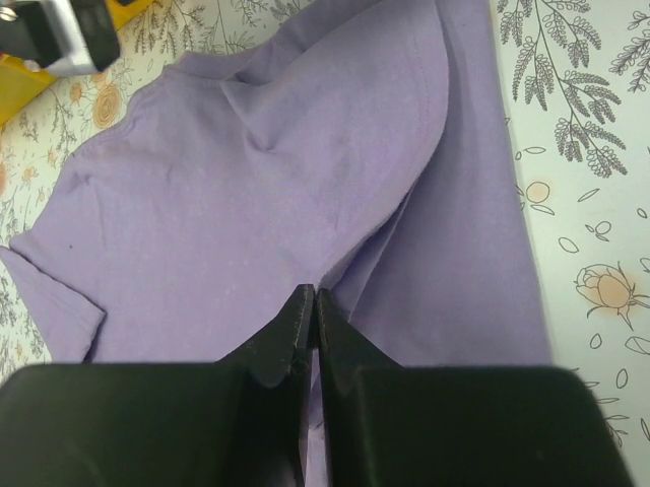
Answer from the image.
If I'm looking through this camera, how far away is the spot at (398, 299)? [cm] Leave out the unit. 19.3
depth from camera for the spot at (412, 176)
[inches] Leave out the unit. 7.4
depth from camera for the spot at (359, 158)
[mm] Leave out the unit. 206
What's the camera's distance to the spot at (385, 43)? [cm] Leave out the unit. 19.8
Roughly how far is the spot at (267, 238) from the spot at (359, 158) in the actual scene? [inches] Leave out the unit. 3.0
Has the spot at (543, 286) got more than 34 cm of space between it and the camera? No
